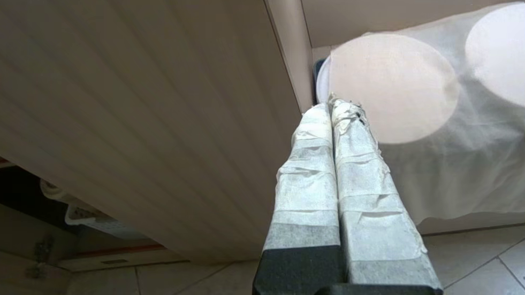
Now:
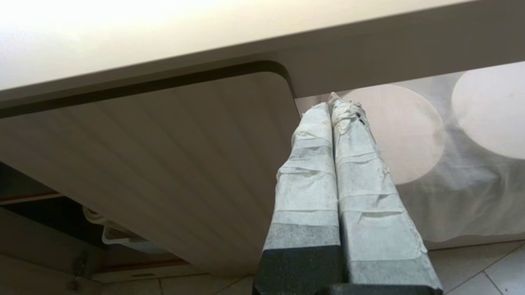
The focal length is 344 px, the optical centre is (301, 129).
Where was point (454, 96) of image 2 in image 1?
[468, 44]
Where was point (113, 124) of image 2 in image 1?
[5, 19]
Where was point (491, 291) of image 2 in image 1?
[507, 279]
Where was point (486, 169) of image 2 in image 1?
[508, 126]
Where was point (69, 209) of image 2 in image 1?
[31, 187]
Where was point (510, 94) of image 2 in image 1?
out of view
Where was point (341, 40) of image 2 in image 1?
out of view
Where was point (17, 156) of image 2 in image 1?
out of view
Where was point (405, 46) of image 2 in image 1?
out of view
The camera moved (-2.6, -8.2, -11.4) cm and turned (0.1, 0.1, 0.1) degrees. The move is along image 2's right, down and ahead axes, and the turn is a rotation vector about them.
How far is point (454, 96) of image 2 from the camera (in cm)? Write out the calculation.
Same point in image 1: (468, 44)
Lens distortion: small
Without the rotation = (468, 44) rotated by (-0.1, -0.1, -0.1) degrees = (467, 44)
Parallax in y = 44 - 96 = -52 px
Pixels from centre = 44 - 129 = -85 px
Depth = (focal length * move down - pixels from centre * move ahead) / parallax = (344 * (-8.2) - (-85) * (-11.4)) / (-52) = (-2820.8 - 969) / (-52) = -3789.8 / (-52) = 72.9 cm
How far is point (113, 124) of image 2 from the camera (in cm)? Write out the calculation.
Same point in image 1: (5, 19)
Lens distortion: small
Without the rotation = (5, 19) rotated by (-0.1, -0.1, -0.1) degrees = (4, 20)
Parallax in x = 4 - 113 = -109 px
Pixels from centre = 4 - 301 = -297 px
Depth = (focal length * move right - pixels from centre * move ahead) / parallax = (344 * (-2.6) - (-297) * (-11.4)) / (-109) = (-894.4 - 3385.8) / (-109) = -4280.2 / (-109) = 39.3 cm
